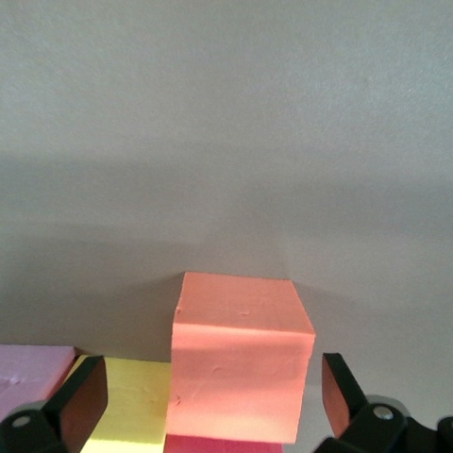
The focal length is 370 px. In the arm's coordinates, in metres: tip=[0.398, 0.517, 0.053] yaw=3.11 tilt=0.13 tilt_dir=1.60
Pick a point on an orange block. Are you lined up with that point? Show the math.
Orange block: pixel (240, 355)
Going straight down, the gripper lands at: (215, 360)
Gap right in the picture ≈ 0.012 m
Gap up in the picture ≈ 0.008 m
Picture right, in the arm's axes = (cos(yaw), sin(yaw)) = (cos(3.11), sin(3.11)) = (-1.000, 0.032)
Picture up, in the arm's axes = (-sin(yaw), cos(yaw)) = (-0.032, -1.000)
Move = gap right · picture right + gap up · picture up = 0.012 · (-1.000, 0.032) + 0.008 · (-0.032, -1.000) = (-0.012, -0.008) m
Target = tip + move = (0.398, 0.517) + (-0.012, -0.008) = (0.386, 0.509) m
Distance to move = √((-0.012)² + (-0.008)²) = 0.014 m
Lined up (within 0.02 m)? 0.014 < 0.02, so yes
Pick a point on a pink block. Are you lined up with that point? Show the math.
Pink block: pixel (6, 378)
Going straight down, the gripper lands at: (215, 360)
Gap right in the picture ≈ -0.112 m
Gap up in the picture ≈ -0.025 m
Picture right, in the arm's axes = (cos(yaw), sin(yaw)) = (cos(3.11), sin(3.11)) = (-1.000, 0.032)
Picture up, in the arm's axes = (-sin(yaw), cos(yaw)) = (-0.032, -1.000)
Move = gap right · picture right + gap up · picture up = -0.112 · (-1.000, 0.032) + (-0.025) · (-0.032, -1.000) = (0.113, 0.021) m
Target = tip + move = (0.398, 0.517) + (0.113, 0.021) = (0.511, 0.538) m
Distance to move = √(0.113² + 0.021²) = 0.115 m
Lined up (within 0.02 m)? 0.115 ≥ 0.02, so no
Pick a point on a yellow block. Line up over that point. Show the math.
Yellow block: pixel (128, 400)
Going straight down, the gripper lands at: (215, 360)
Gap right in the picture ≈ -0.046 m
Gap up in the picture ≈ -0.034 m
Picture right, in the arm's axes = (cos(yaw), sin(yaw)) = (cos(3.11), sin(3.11)) = (-1.000, 0.032)
Picture up, in the arm's axes = (-sin(yaw), cos(yaw)) = (-0.032, -1.000)
Move = gap right · picture right + gap up · picture up = -0.046 · (-1.000, 0.032) + (-0.034) · (-0.032, -1.000) = (0.047, 0.033) m
Target = tip + move = (0.398, 0.517) + (0.047, 0.033) = (0.445, 0.550) m
Distance to move = √(0.047² + 0.033²) = 0.057 m
Lined up to begin with (within 0.02 m)? 0.057 ≥ 0.02, so no
